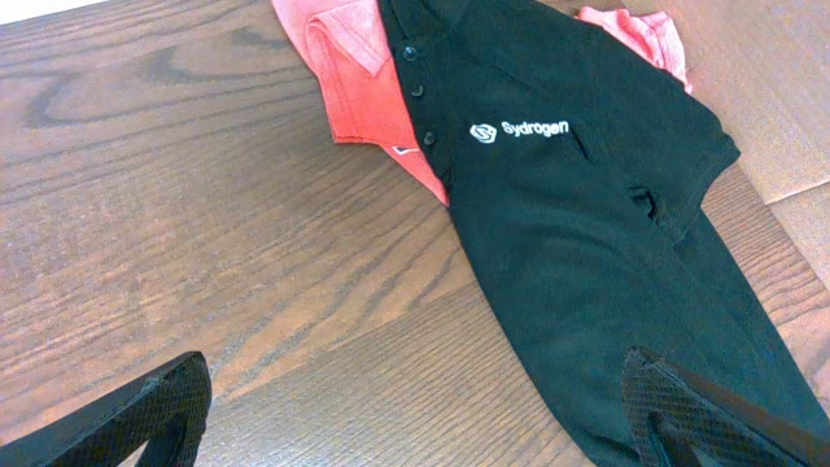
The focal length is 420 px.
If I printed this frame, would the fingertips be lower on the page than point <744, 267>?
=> yes
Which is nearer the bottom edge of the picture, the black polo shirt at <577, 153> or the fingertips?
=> the fingertips
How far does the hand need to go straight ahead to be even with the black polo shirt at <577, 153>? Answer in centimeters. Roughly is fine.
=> 28
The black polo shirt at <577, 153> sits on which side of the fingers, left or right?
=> right
